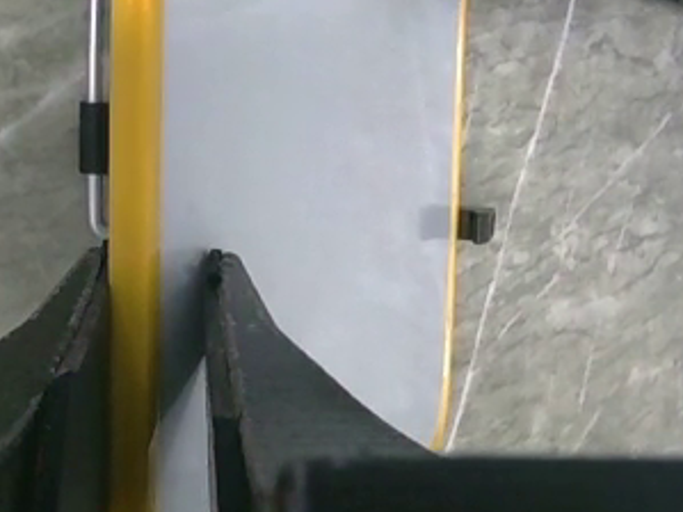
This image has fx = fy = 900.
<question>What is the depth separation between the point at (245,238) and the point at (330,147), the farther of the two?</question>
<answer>about 5.1 centimeters</answer>
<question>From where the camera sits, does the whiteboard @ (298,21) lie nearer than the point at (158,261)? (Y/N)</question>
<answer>N</answer>
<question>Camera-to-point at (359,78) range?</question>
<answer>about 23.6 centimeters</answer>
